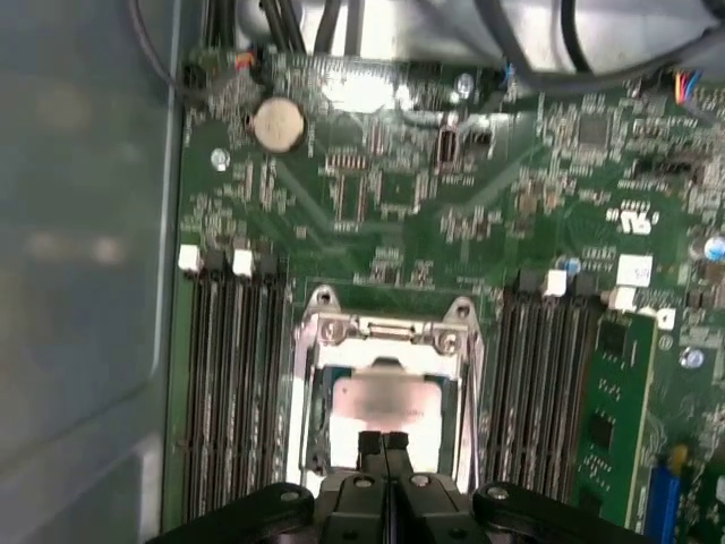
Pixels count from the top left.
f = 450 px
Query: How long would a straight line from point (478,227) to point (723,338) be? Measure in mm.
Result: About 107 mm, straight-line.
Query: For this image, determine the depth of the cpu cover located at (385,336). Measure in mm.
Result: It's about 177 mm away.
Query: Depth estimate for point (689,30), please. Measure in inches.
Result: It's about 7.2 in away.
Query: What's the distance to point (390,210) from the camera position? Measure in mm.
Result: Point (390,210) sits about 179 mm away.
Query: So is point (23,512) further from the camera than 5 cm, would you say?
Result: Yes
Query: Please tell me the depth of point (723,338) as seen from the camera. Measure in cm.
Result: About 17.7 cm.
